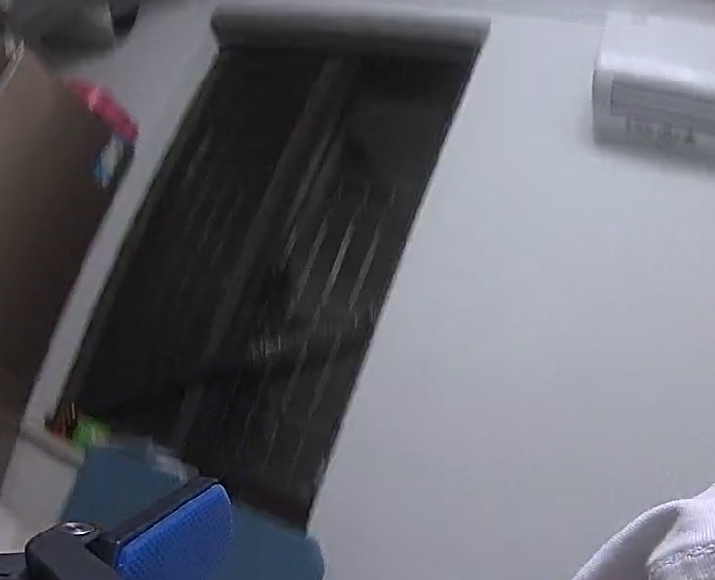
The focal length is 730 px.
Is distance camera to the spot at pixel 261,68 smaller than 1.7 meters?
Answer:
No
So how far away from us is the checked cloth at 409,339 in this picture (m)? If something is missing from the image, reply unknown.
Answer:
unknown
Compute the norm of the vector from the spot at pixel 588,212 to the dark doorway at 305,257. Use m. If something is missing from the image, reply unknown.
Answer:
0.74
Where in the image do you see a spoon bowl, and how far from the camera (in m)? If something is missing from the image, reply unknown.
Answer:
unknown
